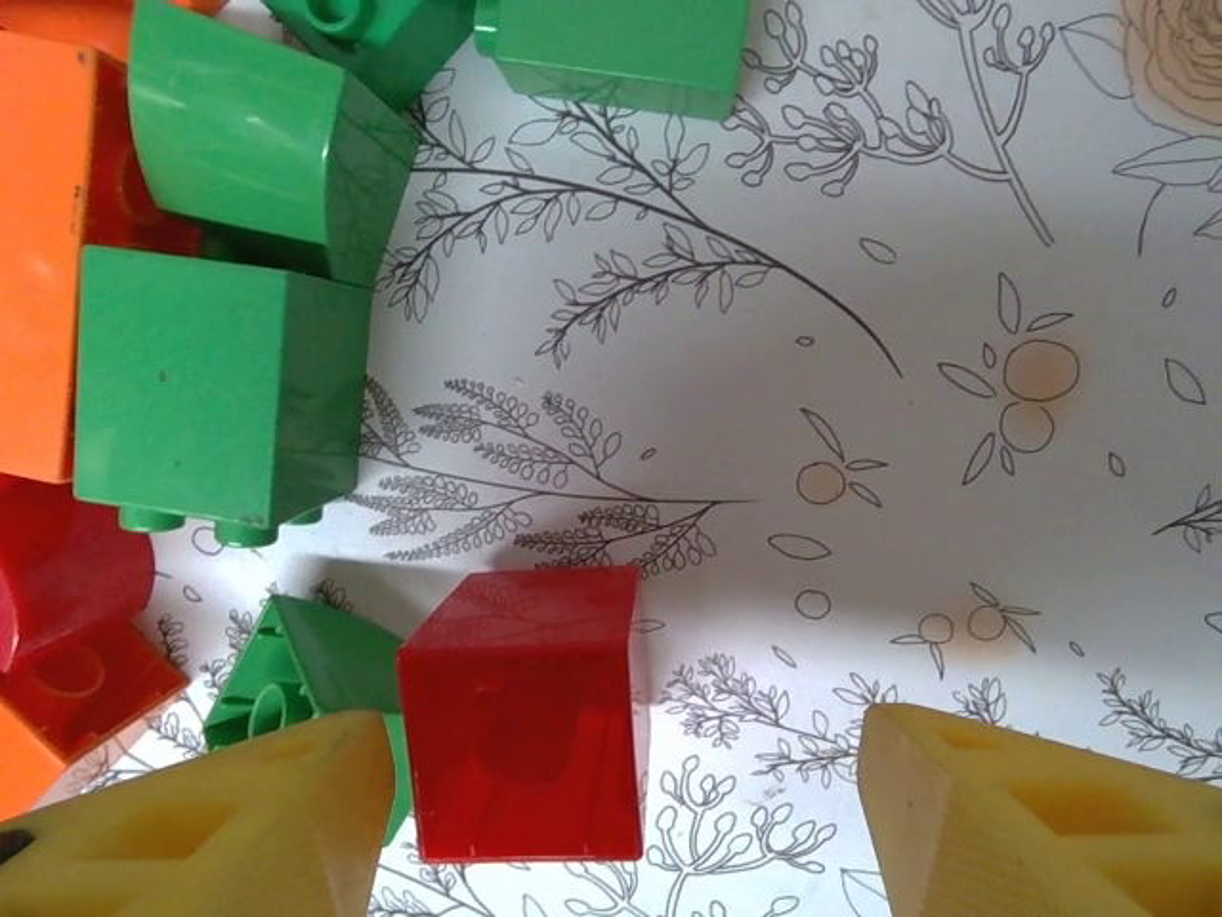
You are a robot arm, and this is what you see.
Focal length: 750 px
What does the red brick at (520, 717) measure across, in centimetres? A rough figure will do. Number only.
3
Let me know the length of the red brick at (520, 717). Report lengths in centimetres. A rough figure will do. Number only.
5
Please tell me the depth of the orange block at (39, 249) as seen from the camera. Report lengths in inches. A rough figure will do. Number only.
4
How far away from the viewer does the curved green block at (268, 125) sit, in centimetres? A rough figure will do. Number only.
10
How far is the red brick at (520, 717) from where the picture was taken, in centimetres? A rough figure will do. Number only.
10
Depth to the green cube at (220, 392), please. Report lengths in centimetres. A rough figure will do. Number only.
11
